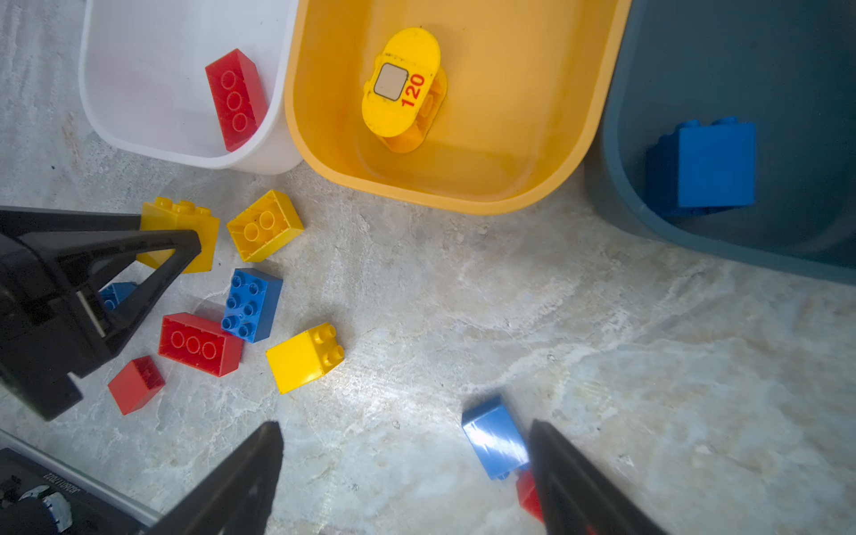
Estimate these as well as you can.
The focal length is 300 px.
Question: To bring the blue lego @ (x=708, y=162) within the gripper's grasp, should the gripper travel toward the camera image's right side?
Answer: Yes.

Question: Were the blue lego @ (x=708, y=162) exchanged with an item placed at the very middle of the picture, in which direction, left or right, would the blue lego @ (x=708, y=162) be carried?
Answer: Left.

